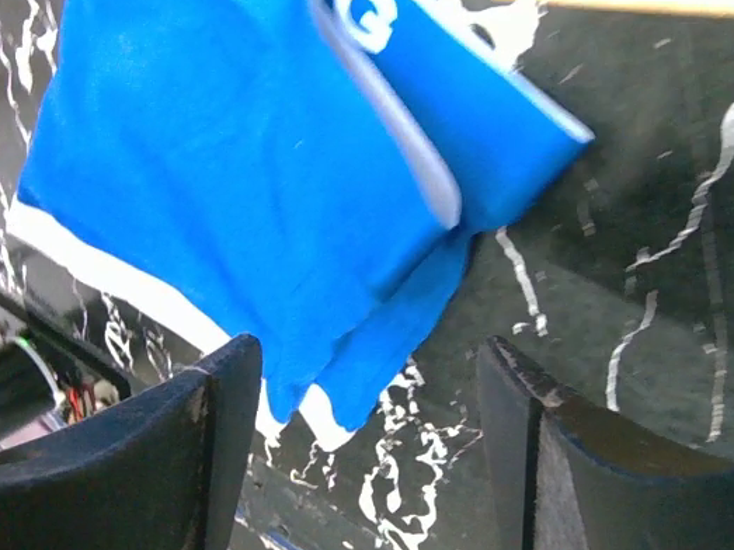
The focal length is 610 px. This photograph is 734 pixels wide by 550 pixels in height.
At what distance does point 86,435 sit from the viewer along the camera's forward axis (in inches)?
3.43

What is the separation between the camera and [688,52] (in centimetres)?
13.0

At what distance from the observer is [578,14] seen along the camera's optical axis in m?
0.140

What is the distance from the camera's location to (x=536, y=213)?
6.68 inches

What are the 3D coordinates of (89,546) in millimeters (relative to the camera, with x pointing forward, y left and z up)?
(64, 29, -28)

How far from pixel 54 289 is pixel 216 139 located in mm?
253

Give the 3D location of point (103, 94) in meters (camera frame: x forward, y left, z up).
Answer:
(0.240, 0.102, 0.070)

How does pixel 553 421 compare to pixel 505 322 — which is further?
pixel 505 322

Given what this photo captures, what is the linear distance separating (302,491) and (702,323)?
0.775 ft

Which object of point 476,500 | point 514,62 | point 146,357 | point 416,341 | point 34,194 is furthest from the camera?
point 146,357

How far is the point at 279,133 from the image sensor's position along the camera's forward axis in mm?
207

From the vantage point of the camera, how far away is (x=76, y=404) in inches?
18.45

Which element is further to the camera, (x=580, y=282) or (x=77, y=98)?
(x=77, y=98)

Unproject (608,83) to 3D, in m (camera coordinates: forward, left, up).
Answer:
(0.143, -0.058, 0.046)

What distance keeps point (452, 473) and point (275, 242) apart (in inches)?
4.54

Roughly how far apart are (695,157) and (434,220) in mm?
69

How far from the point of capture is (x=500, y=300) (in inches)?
7.51

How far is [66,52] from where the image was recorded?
0.242 metres

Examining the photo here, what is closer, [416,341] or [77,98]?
[416,341]

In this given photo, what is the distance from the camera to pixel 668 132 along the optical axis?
139mm

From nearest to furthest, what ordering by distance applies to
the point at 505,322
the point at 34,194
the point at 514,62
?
the point at 514,62 → the point at 505,322 → the point at 34,194

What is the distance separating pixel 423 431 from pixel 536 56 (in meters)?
0.150

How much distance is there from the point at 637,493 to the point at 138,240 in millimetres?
260
